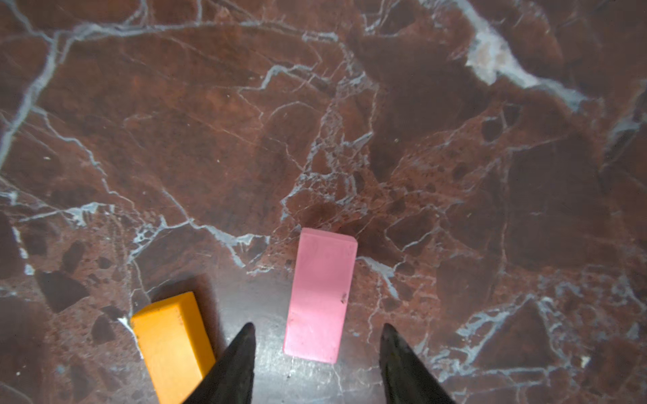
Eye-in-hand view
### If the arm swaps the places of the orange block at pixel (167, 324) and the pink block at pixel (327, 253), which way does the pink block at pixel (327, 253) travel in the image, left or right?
left

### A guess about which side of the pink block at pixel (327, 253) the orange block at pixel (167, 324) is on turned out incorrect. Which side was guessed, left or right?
right

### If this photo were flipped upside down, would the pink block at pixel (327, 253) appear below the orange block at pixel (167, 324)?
yes

